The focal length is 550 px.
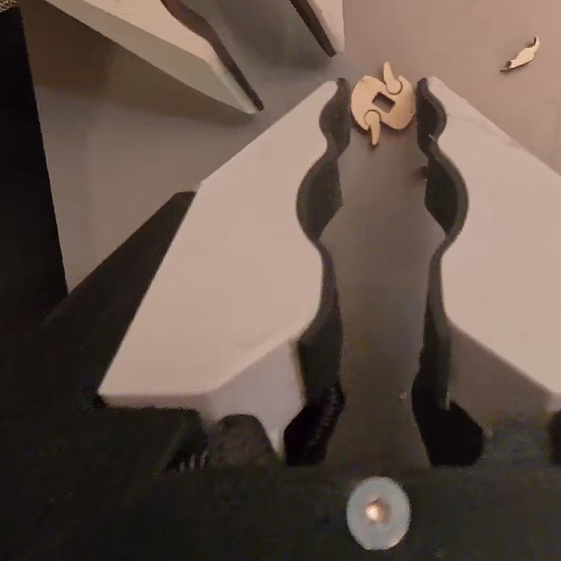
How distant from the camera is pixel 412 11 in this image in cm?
14.0

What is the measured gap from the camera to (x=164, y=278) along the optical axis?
8.4 centimetres

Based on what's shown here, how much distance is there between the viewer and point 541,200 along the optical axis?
85 millimetres

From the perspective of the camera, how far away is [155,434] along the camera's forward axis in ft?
0.226
